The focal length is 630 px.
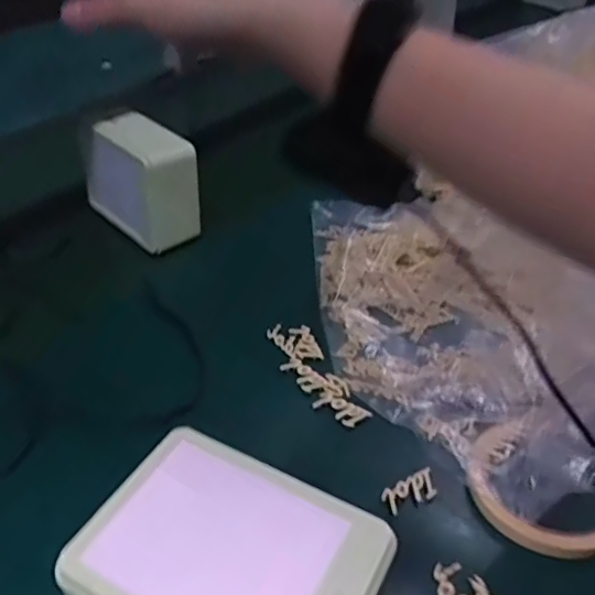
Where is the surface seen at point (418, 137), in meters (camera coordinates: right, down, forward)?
(0.073, -0.097, 0.382)

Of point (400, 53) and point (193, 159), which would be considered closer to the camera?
point (400, 53)

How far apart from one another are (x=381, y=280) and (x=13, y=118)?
63.1cm

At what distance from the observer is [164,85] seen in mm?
878

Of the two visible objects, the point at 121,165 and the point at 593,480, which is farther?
the point at 121,165

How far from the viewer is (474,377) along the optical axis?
0.452 metres

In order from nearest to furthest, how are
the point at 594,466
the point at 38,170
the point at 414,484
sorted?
1. the point at 594,466
2. the point at 414,484
3. the point at 38,170

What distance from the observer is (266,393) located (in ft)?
1.518

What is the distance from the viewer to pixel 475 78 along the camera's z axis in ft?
0.998

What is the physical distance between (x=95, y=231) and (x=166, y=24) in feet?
1.012

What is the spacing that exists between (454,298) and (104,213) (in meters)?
0.372

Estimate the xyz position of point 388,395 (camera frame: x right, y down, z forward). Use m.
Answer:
(0.066, 0.070, 0.457)

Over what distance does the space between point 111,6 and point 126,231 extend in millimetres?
329

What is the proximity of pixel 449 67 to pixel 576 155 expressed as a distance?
98mm

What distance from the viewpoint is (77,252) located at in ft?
1.928

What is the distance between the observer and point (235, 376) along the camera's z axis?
0.479m

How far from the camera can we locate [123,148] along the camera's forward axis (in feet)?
1.915

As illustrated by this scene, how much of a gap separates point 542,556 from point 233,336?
0.869ft

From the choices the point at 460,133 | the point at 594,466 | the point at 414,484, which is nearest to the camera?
the point at 594,466

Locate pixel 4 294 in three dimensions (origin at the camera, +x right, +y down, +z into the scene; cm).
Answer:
(-24.9, -0.2, 54.1)

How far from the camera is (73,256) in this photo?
585 millimetres

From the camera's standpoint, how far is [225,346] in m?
0.497
